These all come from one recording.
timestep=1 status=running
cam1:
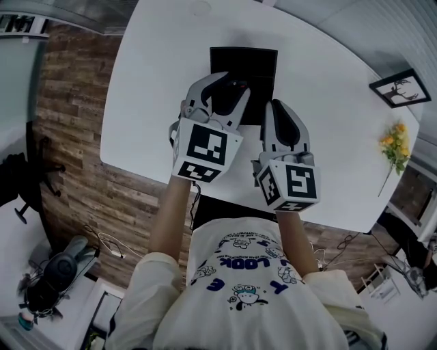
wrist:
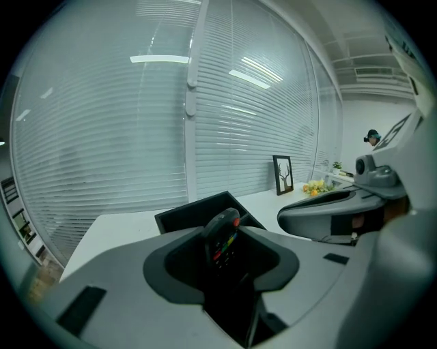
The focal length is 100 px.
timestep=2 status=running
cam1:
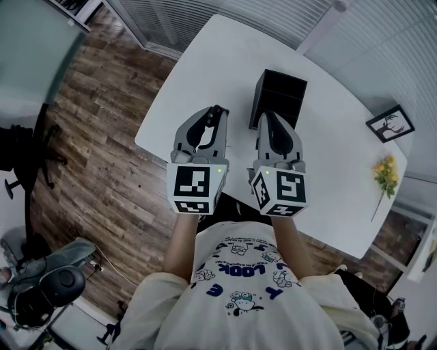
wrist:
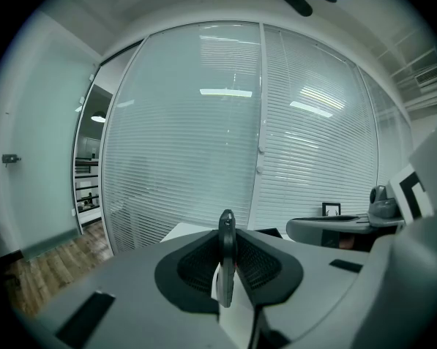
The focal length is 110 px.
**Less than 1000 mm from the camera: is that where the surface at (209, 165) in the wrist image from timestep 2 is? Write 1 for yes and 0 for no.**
1

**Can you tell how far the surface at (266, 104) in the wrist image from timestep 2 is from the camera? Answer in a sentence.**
The picture puts the surface at (266, 104) in the wrist image from timestep 2 at a depth of 482 mm.

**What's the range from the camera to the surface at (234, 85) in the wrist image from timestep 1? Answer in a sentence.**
The surface at (234, 85) in the wrist image from timestep 1 sits 345 mm from the camera.

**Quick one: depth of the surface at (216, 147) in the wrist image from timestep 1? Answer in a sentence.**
Seen from the camera, the surface at (216, 147) in the wrist image from timestep 1 lies at a depth of 391 mm.

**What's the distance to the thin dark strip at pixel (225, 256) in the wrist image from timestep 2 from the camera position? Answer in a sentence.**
The scene depth at the thin dark strip at pixel (225, 256) in the wrist image from timestep 2 is 72 mm.

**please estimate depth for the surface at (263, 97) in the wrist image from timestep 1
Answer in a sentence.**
The camera sees the surface at (263, 97) in the wrist image from timestep 1 at a depth of 414 mm.

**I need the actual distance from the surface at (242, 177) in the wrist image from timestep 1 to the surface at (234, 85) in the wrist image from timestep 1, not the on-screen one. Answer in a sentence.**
The vector from the surface at (242, 177) in the wrist image from timestep 1 to the surface at (234, 85) in the wrist image from timestep 1 has a length of 410 mm.

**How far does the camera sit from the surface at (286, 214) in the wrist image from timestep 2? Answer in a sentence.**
The picture puts the surface at (286, 214) in the wrist image from timestep 2 at a depth of 517 mm.

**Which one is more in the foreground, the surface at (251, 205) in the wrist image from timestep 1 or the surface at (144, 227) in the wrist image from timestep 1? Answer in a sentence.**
Between the surface at (251, 205) in the wrist image from timestep 1 and the surface at (144, 227) in the wrist image from timestep 1, the one that comes first in depth is the surface at (144, 227) in the wrist image from timestep 1.

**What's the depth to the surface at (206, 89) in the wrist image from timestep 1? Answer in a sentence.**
The surface at (206, 89) in the wrist image from timestep 1 has a depth from the camera of 311 mm.

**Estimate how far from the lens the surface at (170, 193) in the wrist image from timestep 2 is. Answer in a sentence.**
The camera sees the surface at (170, 193) in the wrist image from timestep 2 at a depth of 585 mm.

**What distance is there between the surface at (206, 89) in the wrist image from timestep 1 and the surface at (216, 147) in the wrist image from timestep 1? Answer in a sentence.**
distance from the surface at (206, 89) in the wrist image from timestep 1 to the surface at (216, 147) in the wrist image from timestep 1 is roughly 224 mm

